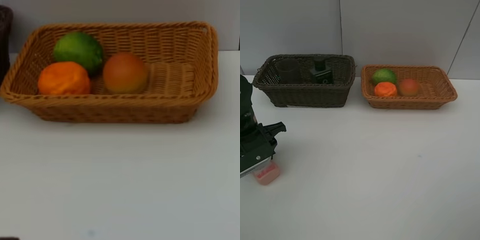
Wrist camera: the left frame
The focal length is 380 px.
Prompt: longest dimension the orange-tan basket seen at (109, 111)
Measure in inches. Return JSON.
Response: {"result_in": 11.5}

